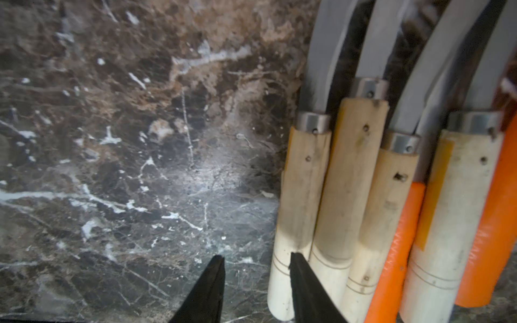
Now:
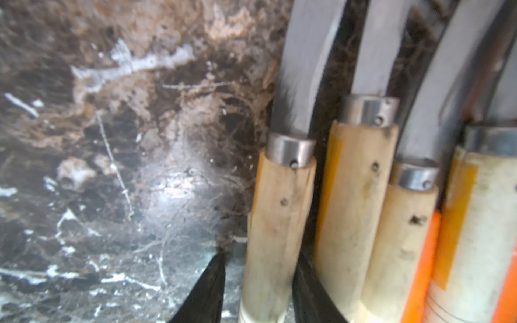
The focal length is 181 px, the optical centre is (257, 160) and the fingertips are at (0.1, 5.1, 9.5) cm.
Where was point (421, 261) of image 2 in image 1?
[403, 217]
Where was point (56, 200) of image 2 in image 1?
[144, 149]
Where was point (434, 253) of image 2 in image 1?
[418, 218]
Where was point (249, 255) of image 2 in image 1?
[282, 200]
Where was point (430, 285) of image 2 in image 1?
[412, 248]
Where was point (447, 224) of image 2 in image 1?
[429, 193]
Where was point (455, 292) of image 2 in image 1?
[431, 251]
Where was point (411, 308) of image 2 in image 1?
[394, 264]
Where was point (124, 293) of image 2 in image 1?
[176, 230]
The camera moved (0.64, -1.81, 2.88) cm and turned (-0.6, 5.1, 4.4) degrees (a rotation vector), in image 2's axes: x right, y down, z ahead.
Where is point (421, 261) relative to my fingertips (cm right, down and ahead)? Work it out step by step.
Same point in image 1: (403, 217)
Lens distortion: small
Without the rotation = (403, 217) rotated by (0.6, -5.1, -4.4) degrees = (381, 201)
Shift in y = 201 - 261 = -60 px
Pixels from centre = 201 - 160 = 41 px
Depth = (focal length × move down - pixels from centre × move ahead) / shift = (181 × (-1.81) - 41 × 2.88) / (-60) = (-327.61 - 118.08) / (-60) = -445.69 / (-60) = 7.4 cm
Right of the camera ≈ 6.7 cm
Down from the camera ≈ 3.9 cm
Offset = (right, down, depth) - fingertips = (6.7, 3.9, 7.4) - (0.1, 5.1, 9.5) = (6.6, -1.2, -2.1) cm
If I closed now, would that point be between the fingertips? no
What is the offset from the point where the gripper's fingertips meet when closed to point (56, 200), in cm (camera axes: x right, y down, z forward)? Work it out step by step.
Same point in image 1: (144, 149)
Lens distortion: small
Without the rotation = (144, 149) rotated by (0.6, -5.1, -4.4) degrees = (120, 156)
Shift in x = 120 - 56 = 64 px
Pixels from centre = 120 - 257 = -137 px
Depth = (focal length × move right - pixels from centre × move ahead) / shift = (181 × 0.64 - (-137) × 2.88) / 64 = (115.84 - (-394.56)) / 64 = 510.4 / 64 = 8.0 cm
Right of the camera = (x - centre x) × depth / focal length = (56 - 257) × 8.0 / 181 = -8.9 cm
Down from the camera = (y - centre y) × depth / focal length = (200 - 160) × 8.0 / 181 = 1.8 cm
Offset = (right, down, depth) - fingertips = (-8.9, 1.8, 8.0) - (0.1, 5.1, 9.5) = (-9.0, -3.3, -1.5) cm
If I closed now, would that point be between the fingertips? no
